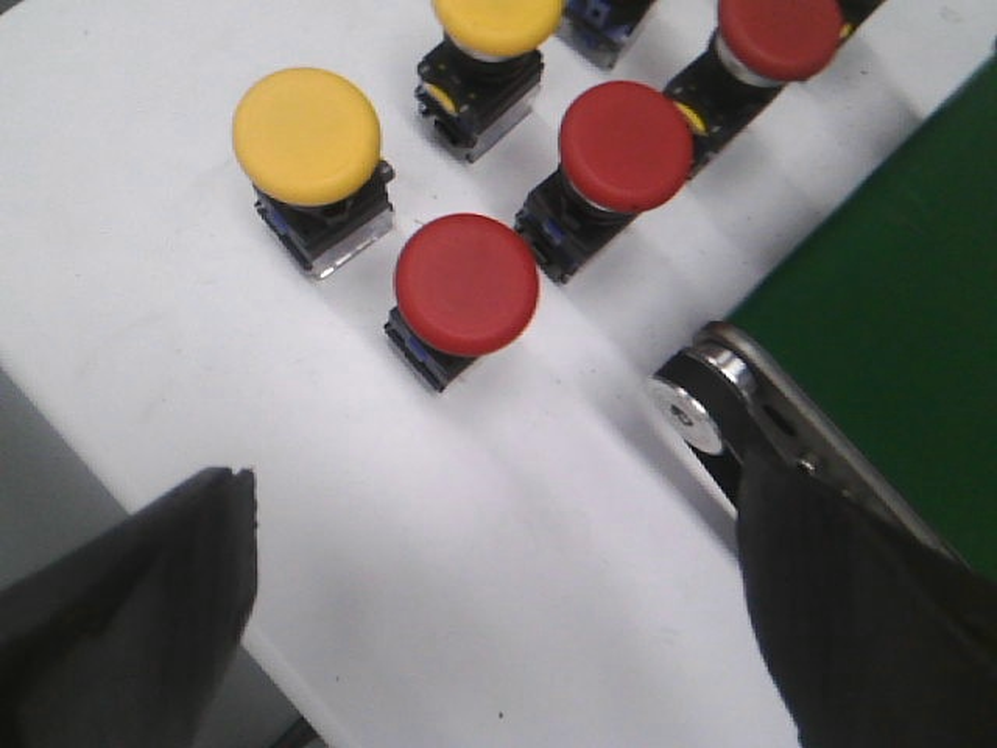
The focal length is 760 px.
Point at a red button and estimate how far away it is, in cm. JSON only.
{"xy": [465, 273], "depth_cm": 19.9}
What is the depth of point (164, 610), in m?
0.081
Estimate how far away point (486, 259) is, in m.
0.200
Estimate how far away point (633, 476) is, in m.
0.269
